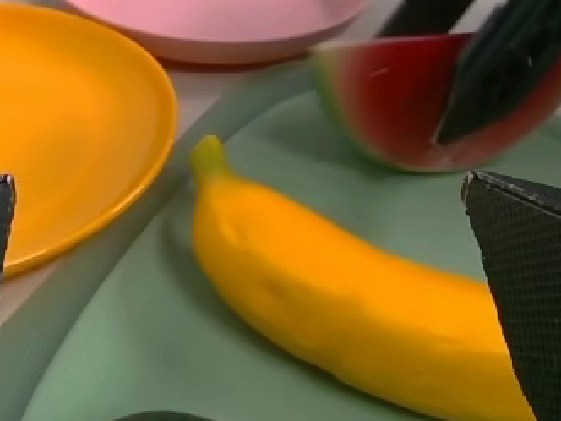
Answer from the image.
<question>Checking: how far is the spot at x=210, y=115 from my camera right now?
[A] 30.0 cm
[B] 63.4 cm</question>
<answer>A</answer>
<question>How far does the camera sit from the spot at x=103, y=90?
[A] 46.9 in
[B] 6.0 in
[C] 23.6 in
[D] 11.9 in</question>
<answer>D</answer>
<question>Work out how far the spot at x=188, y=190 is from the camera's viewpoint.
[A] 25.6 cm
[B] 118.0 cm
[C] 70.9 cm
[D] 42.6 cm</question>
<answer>A</answer>
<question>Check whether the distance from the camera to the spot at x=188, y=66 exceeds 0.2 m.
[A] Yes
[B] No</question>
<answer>A</answer>
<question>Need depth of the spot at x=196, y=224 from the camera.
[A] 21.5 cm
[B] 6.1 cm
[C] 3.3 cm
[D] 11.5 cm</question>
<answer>A</answer>
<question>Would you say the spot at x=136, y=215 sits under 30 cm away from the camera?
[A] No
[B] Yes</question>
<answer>B</answer>
